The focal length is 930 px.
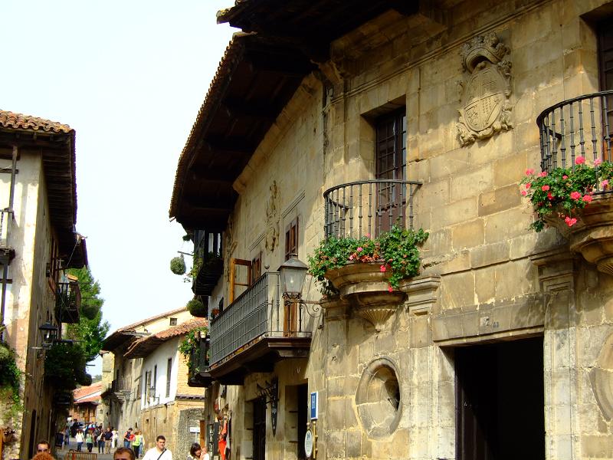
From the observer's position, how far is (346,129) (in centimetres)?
1338

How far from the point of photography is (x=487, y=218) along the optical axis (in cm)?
1077

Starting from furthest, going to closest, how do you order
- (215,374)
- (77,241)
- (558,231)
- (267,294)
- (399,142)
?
(77,241) > (215,374) > (267,294) > (399,142) > (558,231)

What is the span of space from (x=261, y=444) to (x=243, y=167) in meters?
5.94

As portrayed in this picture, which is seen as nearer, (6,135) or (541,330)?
(541,330)

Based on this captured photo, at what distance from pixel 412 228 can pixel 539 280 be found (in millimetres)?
2308

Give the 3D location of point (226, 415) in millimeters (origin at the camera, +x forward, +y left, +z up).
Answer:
(22562, 1951, -4508)

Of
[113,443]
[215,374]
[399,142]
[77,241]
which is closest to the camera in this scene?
[399,142]

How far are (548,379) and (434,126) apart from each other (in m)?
3.69

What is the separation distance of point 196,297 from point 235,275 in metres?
10.2

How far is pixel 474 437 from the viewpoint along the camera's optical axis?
1119 cm

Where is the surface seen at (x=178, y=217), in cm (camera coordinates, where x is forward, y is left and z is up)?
(2391, 329, 33)

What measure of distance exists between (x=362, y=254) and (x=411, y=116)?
2.02m

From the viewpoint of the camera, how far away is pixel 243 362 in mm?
16484

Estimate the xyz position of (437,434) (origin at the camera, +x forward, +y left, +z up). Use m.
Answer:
(10.98, -1.55, -2.42)

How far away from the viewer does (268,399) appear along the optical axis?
17.4 m

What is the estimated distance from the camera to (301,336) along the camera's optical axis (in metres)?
14.5

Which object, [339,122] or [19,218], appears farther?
[19,218]

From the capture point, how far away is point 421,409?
1124 cm

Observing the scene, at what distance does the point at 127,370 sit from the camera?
52.1 metres

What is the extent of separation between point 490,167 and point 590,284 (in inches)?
83.5

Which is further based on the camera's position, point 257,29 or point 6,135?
point 6,135

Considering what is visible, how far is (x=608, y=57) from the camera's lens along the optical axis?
1001 centimetres
